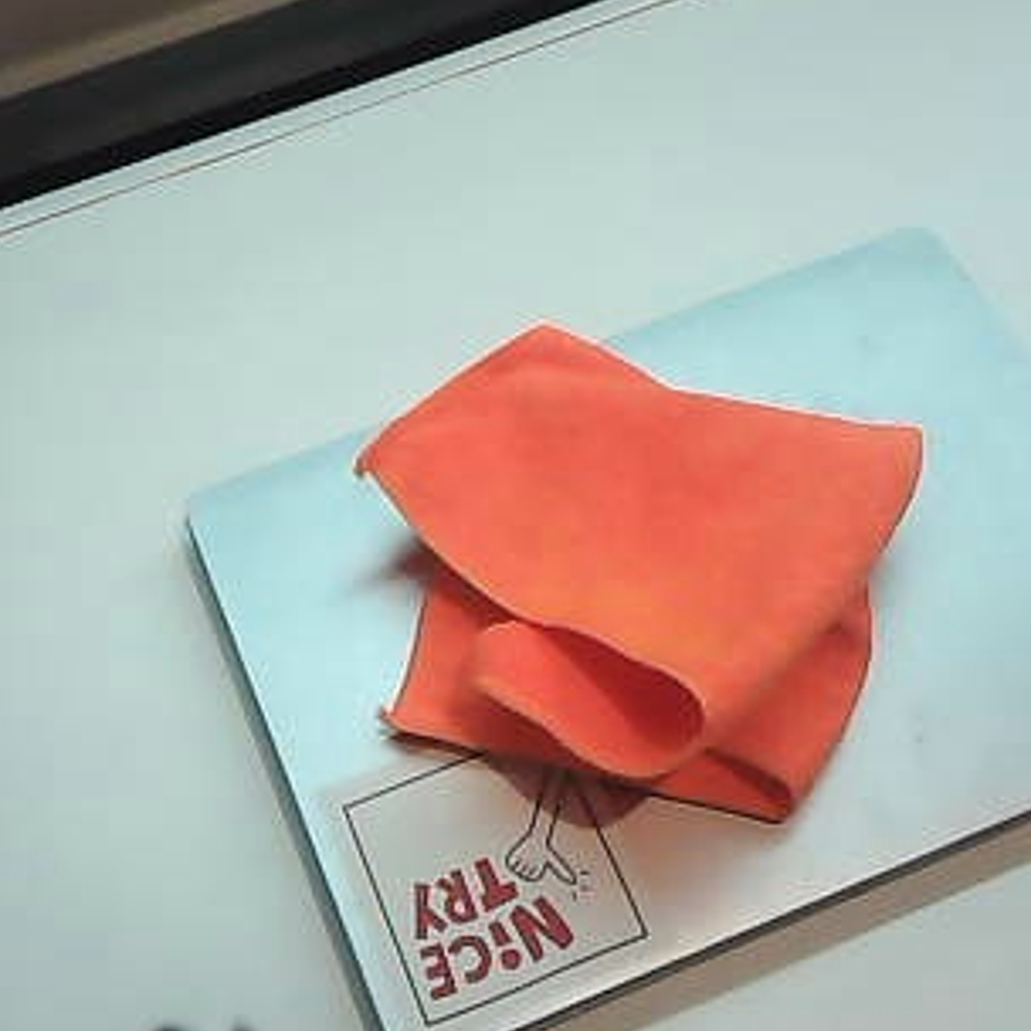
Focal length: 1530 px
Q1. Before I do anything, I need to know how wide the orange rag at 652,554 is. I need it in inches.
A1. Close to 6.7 inches.

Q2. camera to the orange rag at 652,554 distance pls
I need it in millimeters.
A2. About 523 millimeters from the camera.

